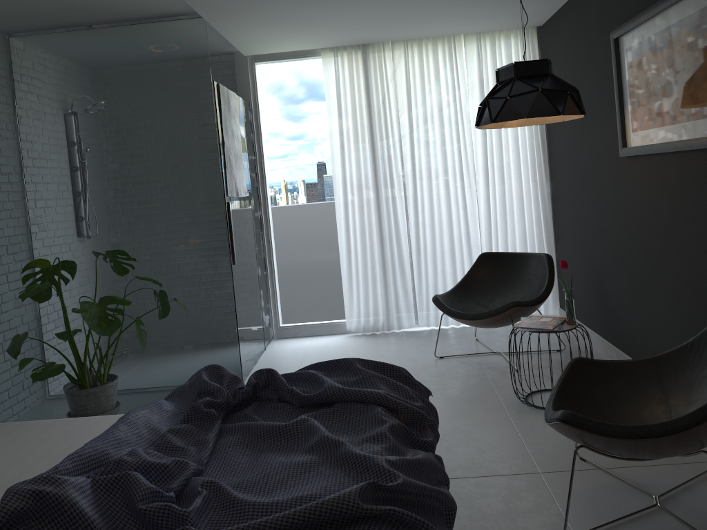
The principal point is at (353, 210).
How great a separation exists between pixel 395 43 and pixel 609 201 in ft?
7.51

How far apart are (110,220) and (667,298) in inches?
138

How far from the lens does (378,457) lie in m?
1.63

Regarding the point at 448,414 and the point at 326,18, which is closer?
the point at 448,414

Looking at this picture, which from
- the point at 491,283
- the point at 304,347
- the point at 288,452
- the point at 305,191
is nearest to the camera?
the point at 288,452

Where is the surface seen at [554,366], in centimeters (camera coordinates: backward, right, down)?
(-401, 132, 103)

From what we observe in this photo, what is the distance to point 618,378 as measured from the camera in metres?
2.62

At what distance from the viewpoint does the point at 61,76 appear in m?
4.19

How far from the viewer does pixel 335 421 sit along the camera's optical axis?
1.98m

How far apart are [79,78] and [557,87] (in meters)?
3.13

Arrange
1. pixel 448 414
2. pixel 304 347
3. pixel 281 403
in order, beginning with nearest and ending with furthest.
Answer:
pixel 281 403, pixel 448 414, pixel 304 347

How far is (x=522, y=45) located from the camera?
16.8 ft

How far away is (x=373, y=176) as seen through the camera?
207 inches

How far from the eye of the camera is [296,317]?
5.48 metres

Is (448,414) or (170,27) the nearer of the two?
(448,414)

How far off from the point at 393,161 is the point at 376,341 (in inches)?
60.5

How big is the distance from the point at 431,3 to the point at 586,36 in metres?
1.04

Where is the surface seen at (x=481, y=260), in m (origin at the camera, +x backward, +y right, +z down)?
(-4.76, 1.00, 0.39)

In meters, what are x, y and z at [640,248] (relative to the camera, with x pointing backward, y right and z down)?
(-3.47, 1.63, 0.21)

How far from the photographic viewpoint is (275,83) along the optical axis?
5381 mm

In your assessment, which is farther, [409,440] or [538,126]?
[538,126]

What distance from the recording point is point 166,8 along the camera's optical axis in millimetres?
3940

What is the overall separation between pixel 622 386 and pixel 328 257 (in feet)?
10.4
